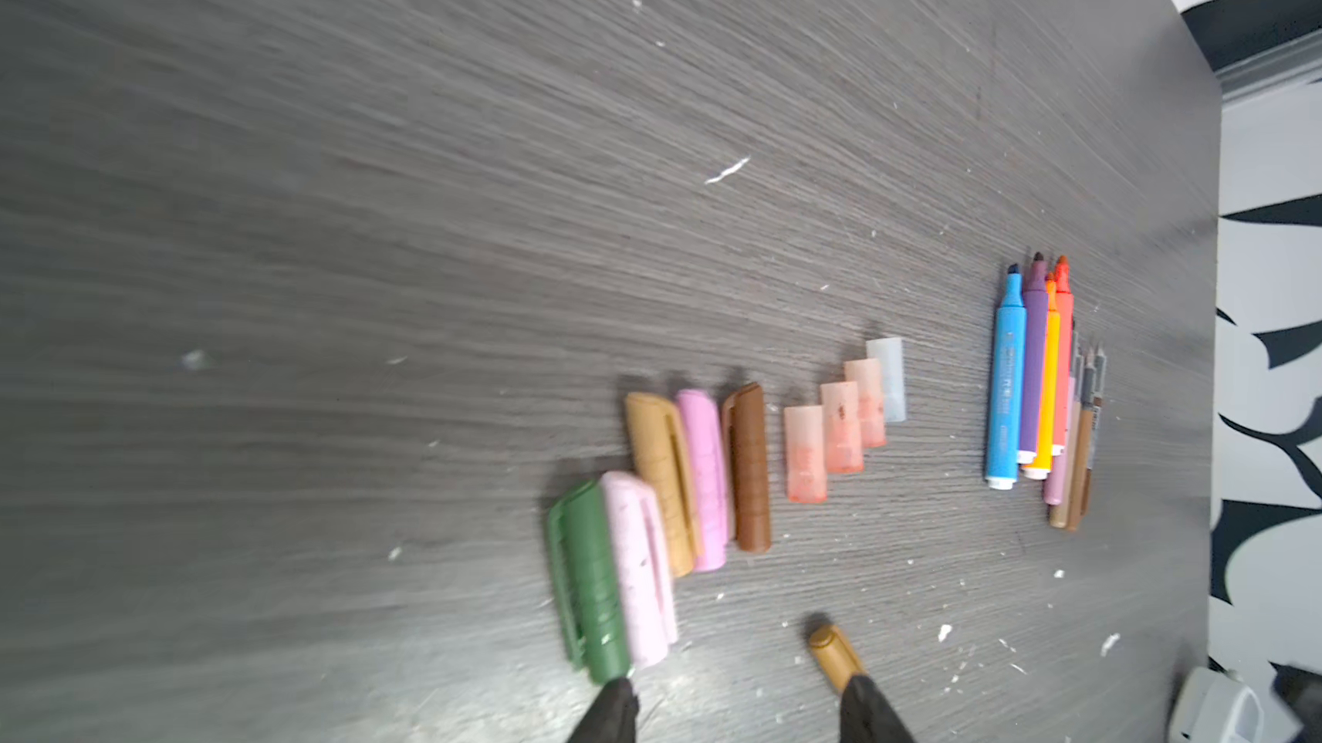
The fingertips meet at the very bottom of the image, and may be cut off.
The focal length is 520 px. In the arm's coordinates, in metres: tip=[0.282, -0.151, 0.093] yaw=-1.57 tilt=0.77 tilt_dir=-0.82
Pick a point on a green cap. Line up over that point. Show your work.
Green cap: at (579, 545)
Spot straight below the gripper: (583, 603)
Offset right in the image: about -0.001 m
Offset up in the image: about 0.016 m
Image right, in the arm's axes = (cos(yaw), sin(yaw)) = (cos(-1.57), sin(-1.57)) = (0.001, -1.000)
Image up, in the arm's axes = (-sin(yaw), cos(yaw)) = (1.000, 0.001)
Move = offset right * image right + offset up * image up = -0.001 * (0.001, -1.000) + 0.016 * (1.000, 0.001) = (0.016, 0.001) m
New position = tip + move = (0.282, -0.151) + (0.016, 0.001) = (0.298, -0.150) m
Length of the move = sqrt(0.016^2 + 0.001^2) = 0.016 m
Lined up before the move (within 0.02 m)? 0.016 < 0.02, so yes
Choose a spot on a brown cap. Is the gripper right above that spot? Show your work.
Brown cap: at (744, 413)
Spot straight below the gripper: (583, 603)
Offset right in the image: about 0.058 m
Offset up in the image: about 0.054 m
Image right, in the arm's axes = (cos(yaw), sin(yaw)) = (cos(-1.57), sin(-1.57)) = (0.001, -1.000)
Image up, in the arm's axes = (-sin(yaw), cos(yaw)) = (1.000, 0.001)
Move = offset right * image right + offset up * image up = 0.058 * (0.001, -1.000) + 0.054 * (1.000, 0.001) = (0.054, -0.058) m
New position = tip + move = (0.282, -0.151) + (0.054, -0.058) = (0.336, -0.209) m
Length of the move = sqrt(0.054^2 + (-0.058)^2) = 0.079 m
Lined up (within 0.02 m)? 0.079 >= 0.02, so no
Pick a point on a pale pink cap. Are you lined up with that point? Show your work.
Pale pink cap: at (801, 417)
Spot straight below the gripper: (583, 603)
Offset right in the image: about 0.086 m
Offset up in the image: about 0.053 m
Image right, in the arm's axes = (cos(yaw), sin(yaw)) = (cos(-1.57), sin(-1.57)) = (0.001, -1.000)
Image up, in the arm's axes = (-sin(yaw), cos(yaw)) = (1.000, 0.001)
Move = offset right * image right + offset up * image up = 0.086 * (0.001, -1.000) + 0.053 * (1.000, 0.001) = (0.053, -0.086) m
New position = tip + move = (0.282, -0.151) + (0.053, -0.086) = (0.335, -0.237) m
Length of the move = sqrt(0.053^2 + (-0.086)^2) = 0.101 m
Lined up (within 0.02 m)? 0.101 >= 0.02, so no
